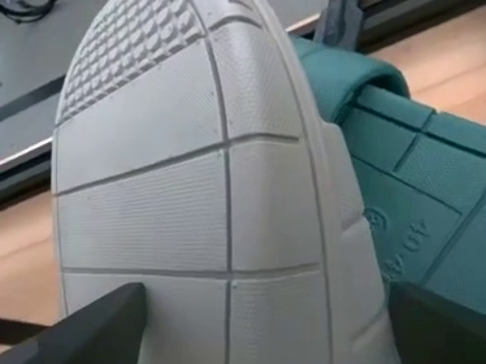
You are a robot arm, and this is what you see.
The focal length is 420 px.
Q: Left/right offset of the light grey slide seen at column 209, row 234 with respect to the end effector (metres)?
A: left 0.016 metres
